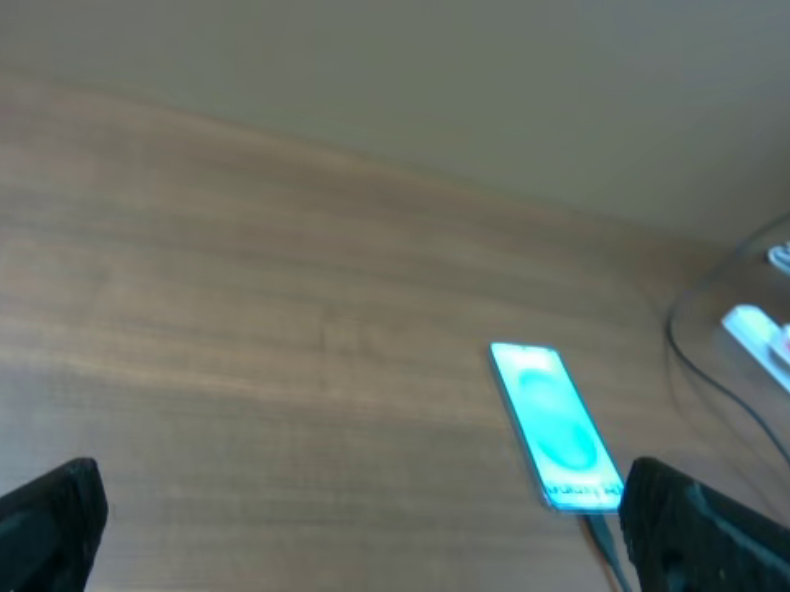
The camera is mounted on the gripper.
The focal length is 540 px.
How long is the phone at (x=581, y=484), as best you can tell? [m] 0.145 m
